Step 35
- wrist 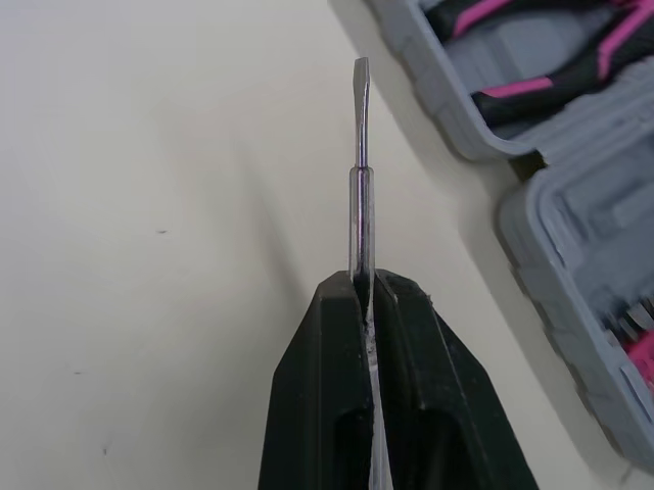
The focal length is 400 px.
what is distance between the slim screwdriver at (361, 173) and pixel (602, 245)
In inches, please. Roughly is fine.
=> 4 inches
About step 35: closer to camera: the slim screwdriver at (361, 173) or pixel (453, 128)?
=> The slim screwdriver at (361, 173) is the nearer one.
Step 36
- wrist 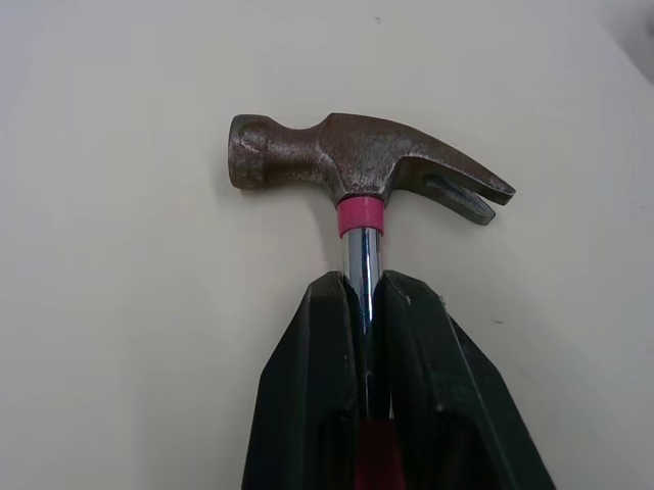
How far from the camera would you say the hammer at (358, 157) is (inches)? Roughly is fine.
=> 4 inches or so.
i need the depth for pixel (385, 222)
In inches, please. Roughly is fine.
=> Close to 4 inches.
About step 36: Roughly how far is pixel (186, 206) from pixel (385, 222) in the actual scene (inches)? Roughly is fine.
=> Approximately 2 inches.
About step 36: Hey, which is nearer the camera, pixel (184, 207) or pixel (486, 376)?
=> Pixel (486, 376) is nearer the lens.
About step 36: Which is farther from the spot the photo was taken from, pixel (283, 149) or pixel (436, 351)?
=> Looks like pixel (283, 149).
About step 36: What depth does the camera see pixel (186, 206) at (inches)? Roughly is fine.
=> Around 4 inches.
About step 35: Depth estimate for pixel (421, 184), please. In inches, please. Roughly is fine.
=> Estimated at 6 inches.
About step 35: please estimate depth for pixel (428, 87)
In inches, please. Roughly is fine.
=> 5 inches from the camera.
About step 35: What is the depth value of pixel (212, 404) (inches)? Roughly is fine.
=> About 5 inches.
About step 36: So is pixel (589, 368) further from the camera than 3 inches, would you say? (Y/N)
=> Y.
